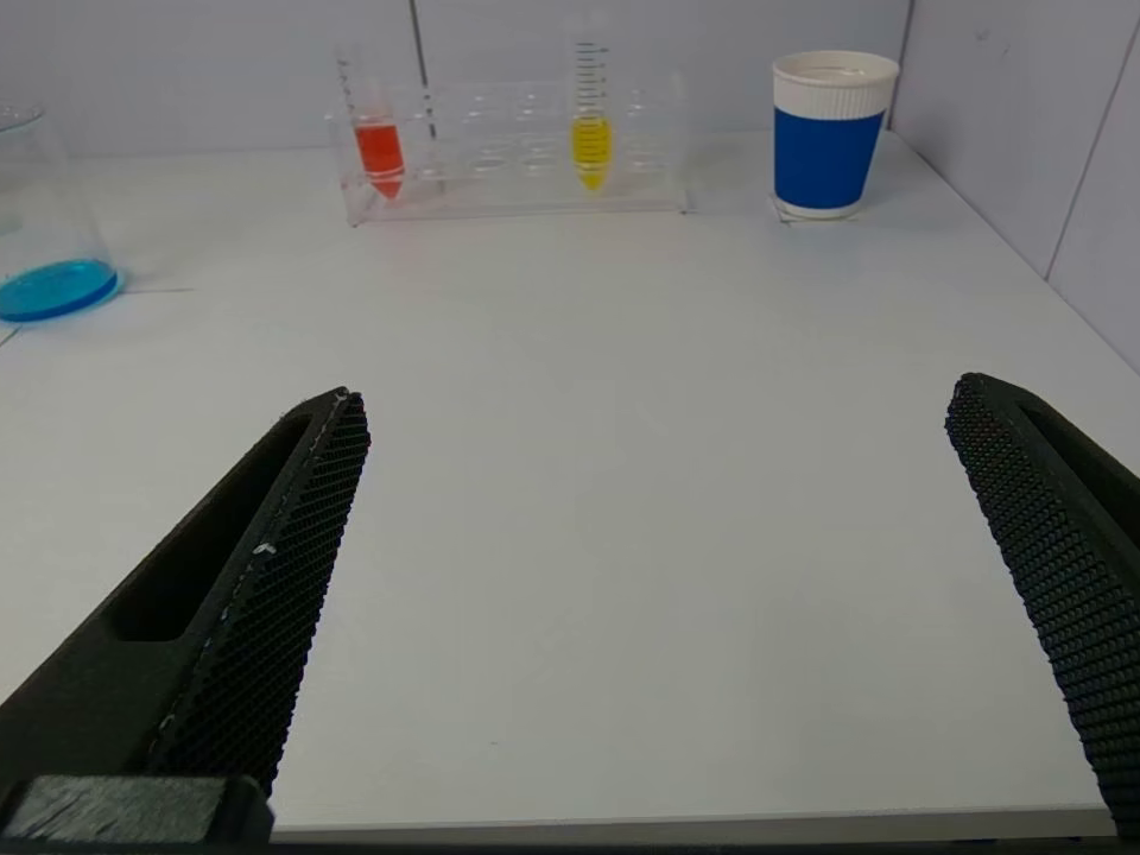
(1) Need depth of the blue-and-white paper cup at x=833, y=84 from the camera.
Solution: 45.4 centimeters.
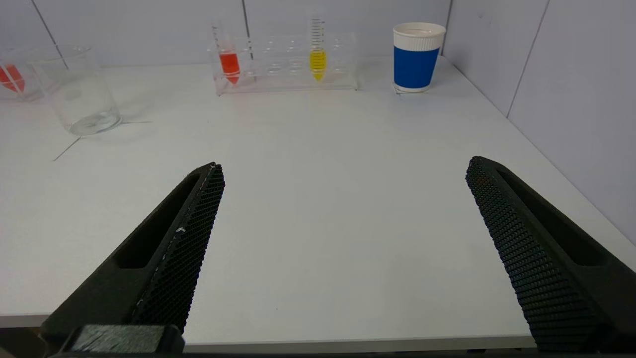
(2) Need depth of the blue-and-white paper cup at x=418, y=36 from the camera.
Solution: 45.7 centimeters.
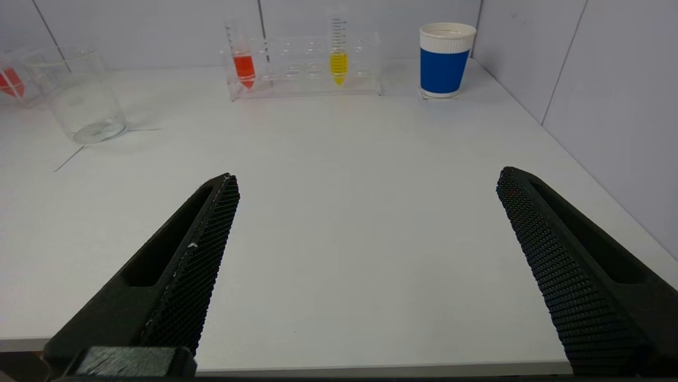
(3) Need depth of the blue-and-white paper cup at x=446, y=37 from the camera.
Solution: 45.4 centimeters.
